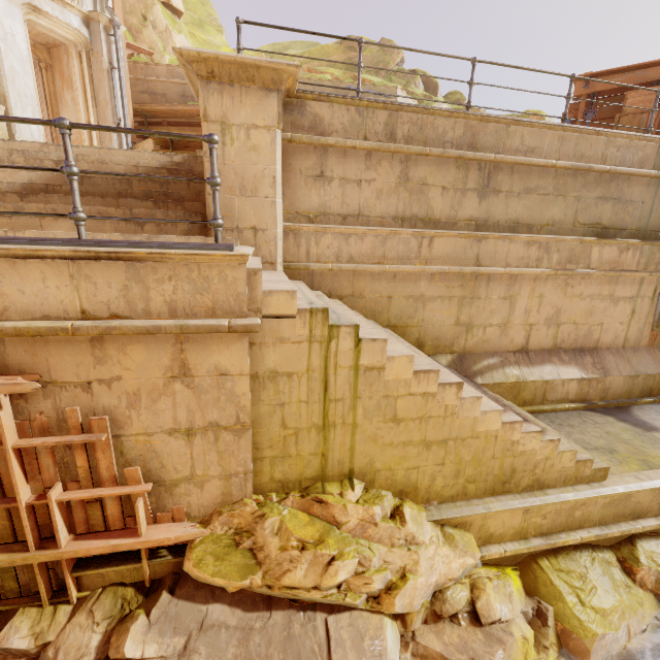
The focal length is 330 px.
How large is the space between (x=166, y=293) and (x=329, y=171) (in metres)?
3.99

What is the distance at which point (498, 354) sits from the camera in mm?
7348

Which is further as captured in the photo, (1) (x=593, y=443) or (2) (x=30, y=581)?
(1) (x=593, y=443)

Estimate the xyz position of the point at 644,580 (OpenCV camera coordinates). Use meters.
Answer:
(4.80, 3.82, 5.05)

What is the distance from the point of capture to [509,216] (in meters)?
6.80

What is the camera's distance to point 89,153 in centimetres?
665

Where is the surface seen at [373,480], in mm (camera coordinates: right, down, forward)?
(571, 1956, 4301)

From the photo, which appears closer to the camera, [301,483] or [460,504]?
[301,483]

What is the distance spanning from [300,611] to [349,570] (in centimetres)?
70

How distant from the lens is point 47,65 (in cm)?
1120

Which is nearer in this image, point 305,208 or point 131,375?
point 131,375

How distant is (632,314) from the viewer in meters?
7.86

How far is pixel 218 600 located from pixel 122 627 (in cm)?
92

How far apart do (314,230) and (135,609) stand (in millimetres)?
5614

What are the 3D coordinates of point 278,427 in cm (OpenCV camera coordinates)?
(-59, 113, 383)

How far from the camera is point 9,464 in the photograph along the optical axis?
3.10 m

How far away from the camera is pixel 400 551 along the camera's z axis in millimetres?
4031

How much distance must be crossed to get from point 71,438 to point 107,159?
581 cm

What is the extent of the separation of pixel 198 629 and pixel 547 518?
15.9 ft

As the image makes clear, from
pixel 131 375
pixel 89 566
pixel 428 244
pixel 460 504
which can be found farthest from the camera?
pixel 428 244

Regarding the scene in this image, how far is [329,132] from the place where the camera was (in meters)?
5.72

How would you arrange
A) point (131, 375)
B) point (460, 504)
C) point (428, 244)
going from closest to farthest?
1. point (131, 375)
2. point (460, 504)
3. point (428, 244)

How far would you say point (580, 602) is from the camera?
14.9 feet
